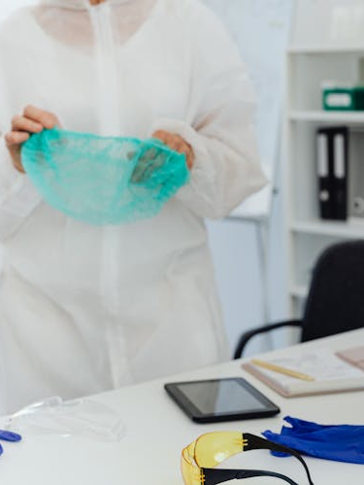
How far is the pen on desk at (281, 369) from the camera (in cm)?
170.9
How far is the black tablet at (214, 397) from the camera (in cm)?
154.8
